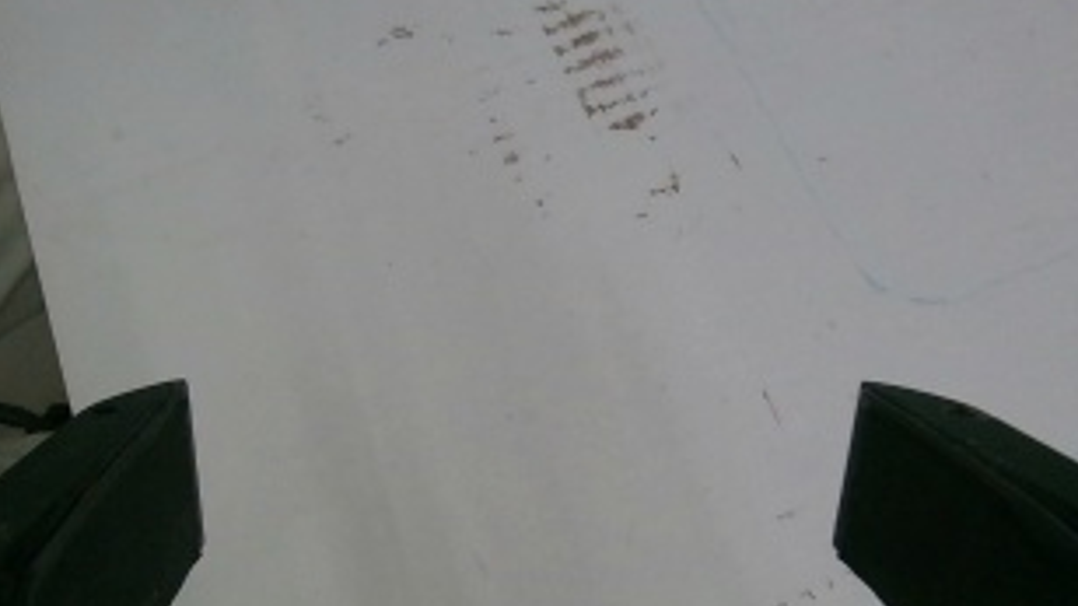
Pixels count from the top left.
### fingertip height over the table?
About 0.154m.

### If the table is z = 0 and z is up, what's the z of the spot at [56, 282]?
About 0.000m.

